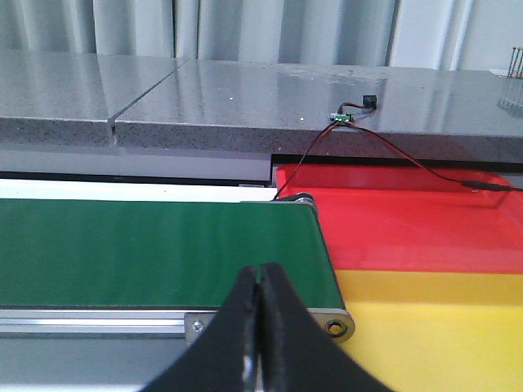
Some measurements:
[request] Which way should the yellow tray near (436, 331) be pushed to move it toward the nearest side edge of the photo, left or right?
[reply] right
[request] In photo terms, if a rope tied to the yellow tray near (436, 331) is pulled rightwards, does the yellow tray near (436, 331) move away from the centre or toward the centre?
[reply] away from the centre
